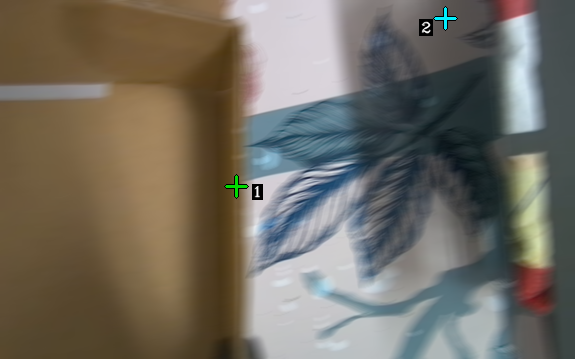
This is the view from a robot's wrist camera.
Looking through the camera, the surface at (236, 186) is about 104 mm away.
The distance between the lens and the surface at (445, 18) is 403 mm.
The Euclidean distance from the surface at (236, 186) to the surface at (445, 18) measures 398 mm.
